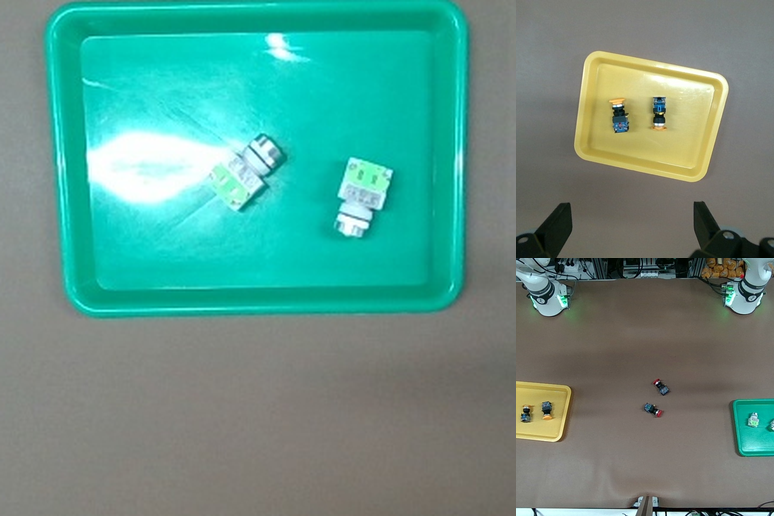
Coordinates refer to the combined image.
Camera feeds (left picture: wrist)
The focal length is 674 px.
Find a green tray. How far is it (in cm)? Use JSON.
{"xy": [156, 260], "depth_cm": 58.7}
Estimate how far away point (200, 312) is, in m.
0.576
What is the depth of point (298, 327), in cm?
59.8
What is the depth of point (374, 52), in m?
0.557
